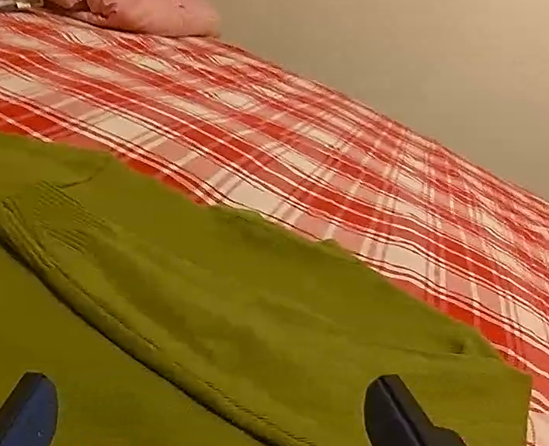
am i right that the surface at column 13, row 31 is further from camera than the surface at column 270, row 85
Reply YES or NO.
NO
am i right that the surface at column 203, row 293 is further from camera than the surface at column 168, row 209
Reply YES or NO.
NO
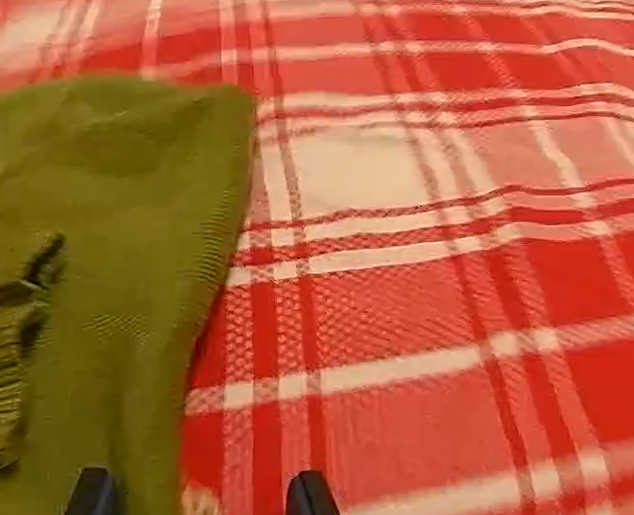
am i right that the surface at column 34, row 510 is further from camera than the surface at column 29, row 175
Reply YES or NO.
NO
am i right that the surface at column 566, row 109 is further from camera than the surface at column 415, row 357
Reply YES or NO.
YES
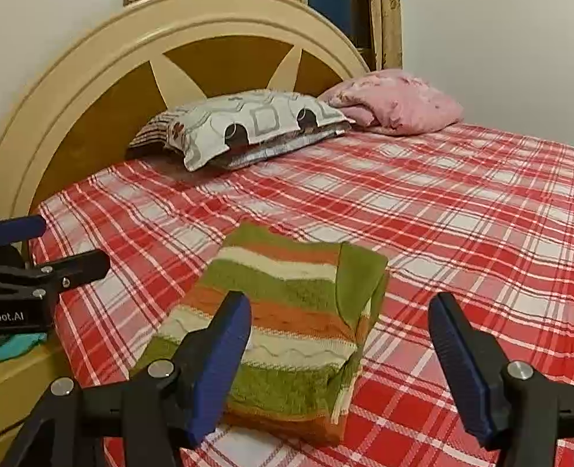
am i right that the surface at column 505, row 397 is further from camera than the surface at column 371, row 436
Reply YES or NO.
NO
am i right that the surface at column 457, row 260 is further from camera than the surface at column 377, row 215
Reply YES or NO.
NO
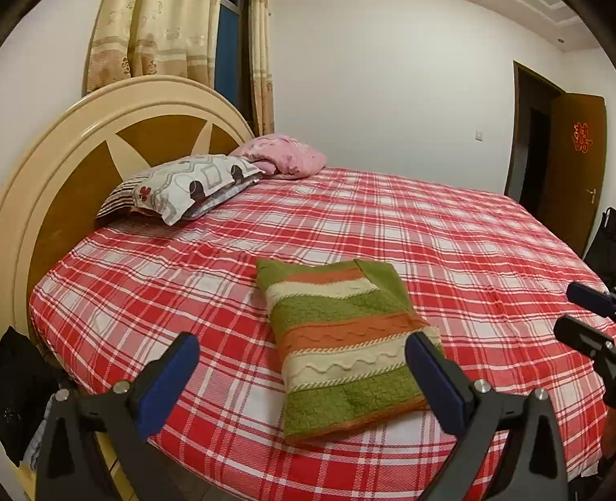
am i right that the surface at column 386, row 60 is further from camera than the surface at column 394, row 230
Reply YES or NO.
YES
am i right that the surface at column 290, row 436 is further from camera than the surface at column 218, row 124
Reply YES or NO.
NO
